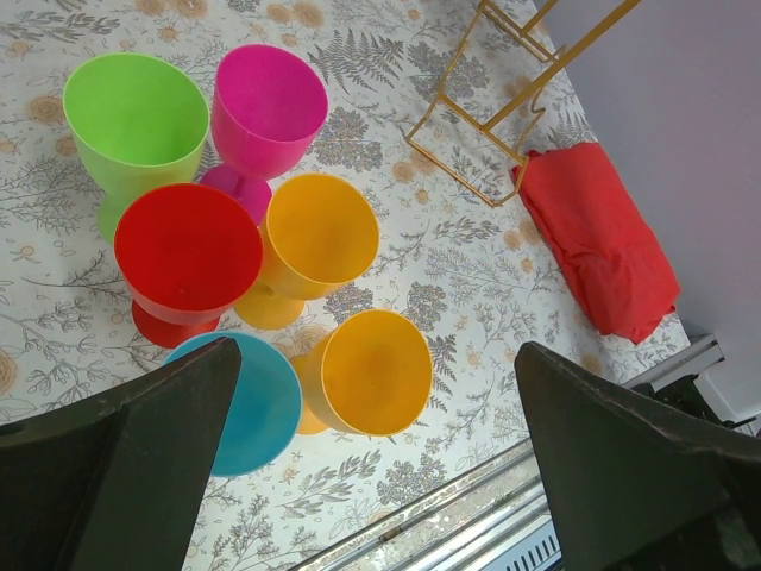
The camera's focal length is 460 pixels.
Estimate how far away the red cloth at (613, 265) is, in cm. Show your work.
Actual size ~ 30.8 cm
Opposite edges: (553, 151), (650, 333)
Size in the image = sqrt((650 - 553)**2 + (333 - 151)**2) = 206 px
Depth = focal length * actual size / size in the image = 460 * 30.8 / 206 = 68.8 cm
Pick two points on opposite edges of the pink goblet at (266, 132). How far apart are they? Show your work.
Actual size ~ 7.2 cm
Opposite edges: (214, 99), (302, 156)
Size in the image = sqrt((302 - 214)**2 + (156 - 99)**2) = 105 px
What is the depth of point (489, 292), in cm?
58.5
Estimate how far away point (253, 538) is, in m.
0.392
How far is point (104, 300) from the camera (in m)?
0.395
